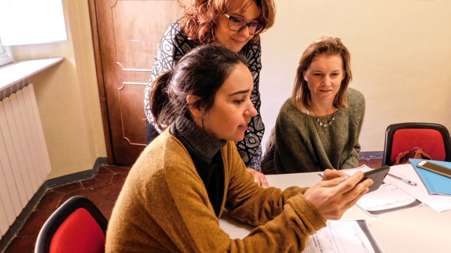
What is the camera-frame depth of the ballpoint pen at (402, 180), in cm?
127.5
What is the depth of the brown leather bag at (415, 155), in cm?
159.4
